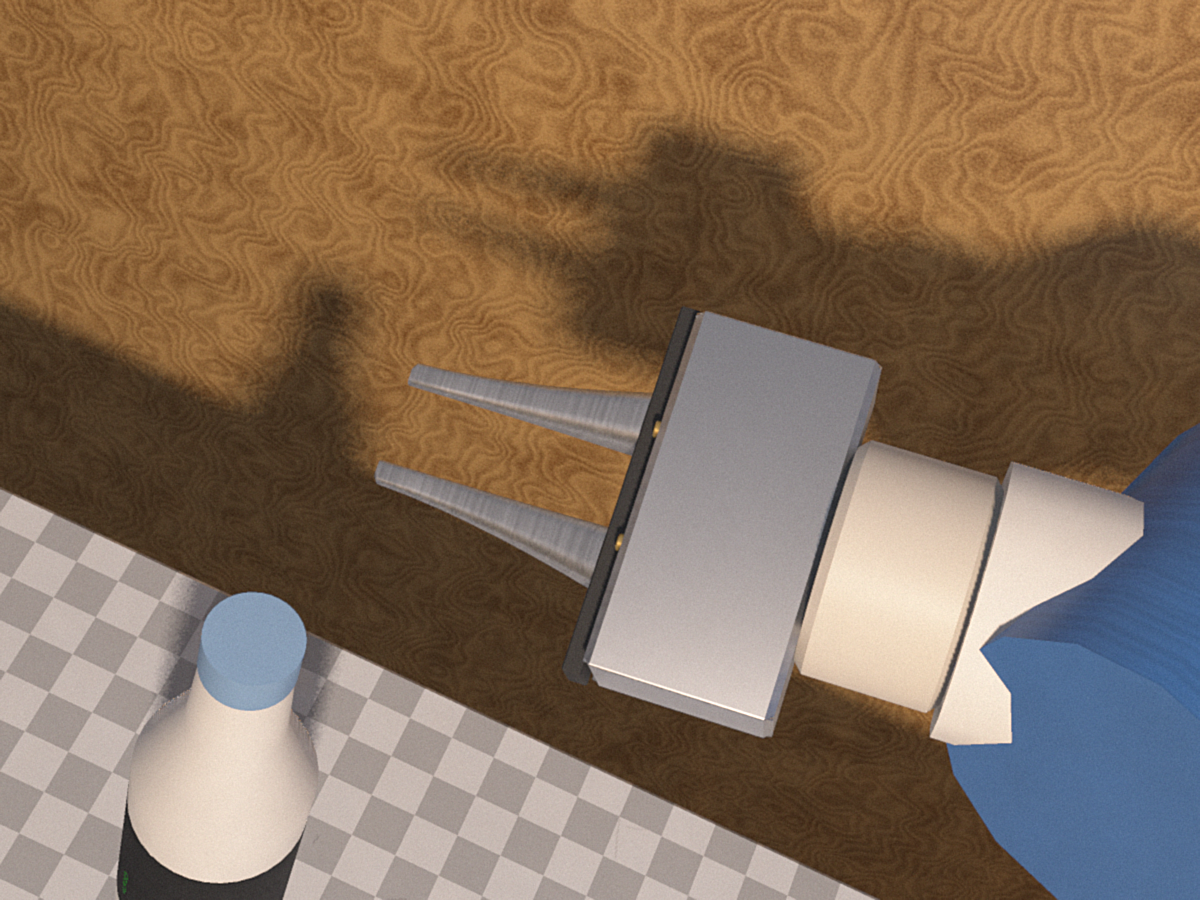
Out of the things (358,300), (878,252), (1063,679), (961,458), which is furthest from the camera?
(358,300)

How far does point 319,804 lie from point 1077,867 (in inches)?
13.83

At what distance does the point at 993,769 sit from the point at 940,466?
84 millimetres

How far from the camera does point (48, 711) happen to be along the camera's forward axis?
842mm

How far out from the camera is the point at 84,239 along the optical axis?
1.10m

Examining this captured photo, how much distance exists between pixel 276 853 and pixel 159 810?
0.142 feet

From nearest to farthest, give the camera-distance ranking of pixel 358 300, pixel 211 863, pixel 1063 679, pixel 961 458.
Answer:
pixel 1063 679 → pixel 211 863 → pixel 961 458 → pixel 358 300

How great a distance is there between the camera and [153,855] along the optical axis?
2.300ft

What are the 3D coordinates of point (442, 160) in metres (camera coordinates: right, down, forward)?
(-0.070, -0.128, 0.956)

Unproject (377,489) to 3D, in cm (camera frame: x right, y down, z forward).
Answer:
(-12.2, 2.2, 118.2)

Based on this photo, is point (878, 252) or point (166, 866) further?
point (878, 252)

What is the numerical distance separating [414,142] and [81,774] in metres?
0.31

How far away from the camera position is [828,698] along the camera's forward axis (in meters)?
1.18

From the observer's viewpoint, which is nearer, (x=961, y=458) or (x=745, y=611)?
(x=745, y=611)

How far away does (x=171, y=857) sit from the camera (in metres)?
0.69

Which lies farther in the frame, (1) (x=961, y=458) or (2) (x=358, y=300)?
(2) (x=358, y=300)

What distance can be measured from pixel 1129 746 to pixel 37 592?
481 millimetres

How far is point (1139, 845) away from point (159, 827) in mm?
303

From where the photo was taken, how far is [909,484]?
58.7cm

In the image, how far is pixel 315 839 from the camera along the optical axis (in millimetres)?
840

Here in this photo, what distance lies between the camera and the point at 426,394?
1097mm

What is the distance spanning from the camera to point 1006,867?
1244mm

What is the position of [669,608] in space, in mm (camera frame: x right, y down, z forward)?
(19, 43, 592)
